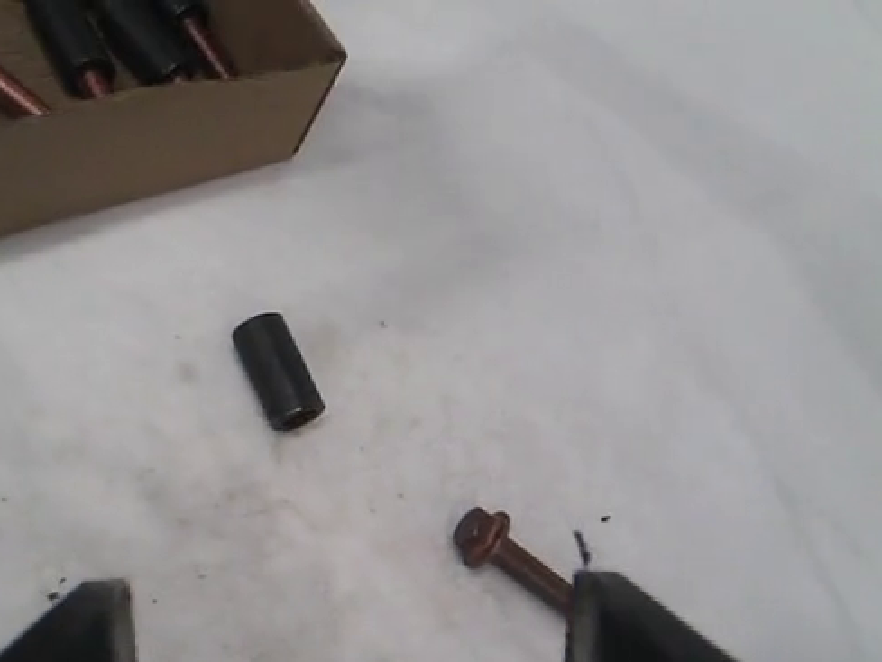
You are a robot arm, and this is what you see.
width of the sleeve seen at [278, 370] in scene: 1.8 cm.
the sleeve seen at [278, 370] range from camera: 27.2 cm.
